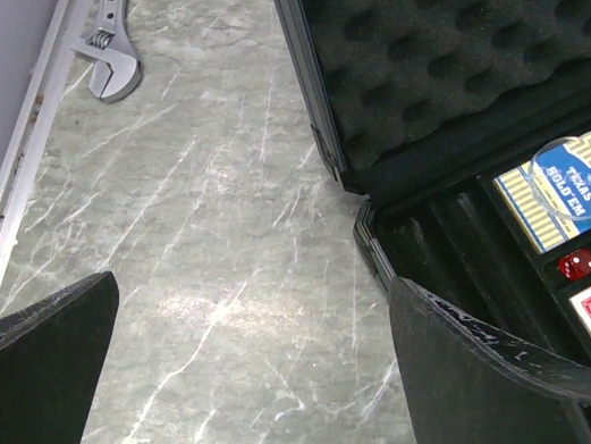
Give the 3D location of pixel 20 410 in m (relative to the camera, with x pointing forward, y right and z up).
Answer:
(0.090, -0.053, -0.036)

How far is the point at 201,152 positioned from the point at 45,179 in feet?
0.452

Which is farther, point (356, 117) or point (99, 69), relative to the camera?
point (99, 69)

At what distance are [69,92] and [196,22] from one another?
13.4 cm

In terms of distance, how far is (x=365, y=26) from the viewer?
0.299 metres

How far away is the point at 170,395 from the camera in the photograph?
367mm

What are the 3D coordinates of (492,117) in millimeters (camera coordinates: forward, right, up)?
(363, 143, 76)

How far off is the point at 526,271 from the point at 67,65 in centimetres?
43.2

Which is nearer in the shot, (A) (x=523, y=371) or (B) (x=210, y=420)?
(A) (x=523, y=371)

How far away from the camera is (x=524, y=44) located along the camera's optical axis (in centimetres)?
34.7

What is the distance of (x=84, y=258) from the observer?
39.5 centimetres

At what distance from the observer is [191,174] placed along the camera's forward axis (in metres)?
0.414

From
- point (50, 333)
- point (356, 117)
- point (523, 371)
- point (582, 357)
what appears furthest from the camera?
point (582, 357)

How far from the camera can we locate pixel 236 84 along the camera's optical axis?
0.435m

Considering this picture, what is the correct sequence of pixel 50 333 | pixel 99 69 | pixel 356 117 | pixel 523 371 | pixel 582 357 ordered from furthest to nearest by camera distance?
pixel 99 69 > pixel 582 357 > pixel 356 117 > pixel 50 333 > pixel 523 371

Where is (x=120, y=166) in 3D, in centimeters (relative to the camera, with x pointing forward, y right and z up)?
(41.6, -15.1, 4.8)

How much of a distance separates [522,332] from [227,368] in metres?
0.218

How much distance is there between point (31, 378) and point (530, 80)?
0.374m

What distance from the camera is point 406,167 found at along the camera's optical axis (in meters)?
0.352

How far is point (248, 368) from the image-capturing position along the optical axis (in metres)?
0.372

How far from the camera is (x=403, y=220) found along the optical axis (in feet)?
1.241

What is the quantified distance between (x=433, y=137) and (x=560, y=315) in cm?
15.6

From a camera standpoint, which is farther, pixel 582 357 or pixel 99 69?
pixel 99 69
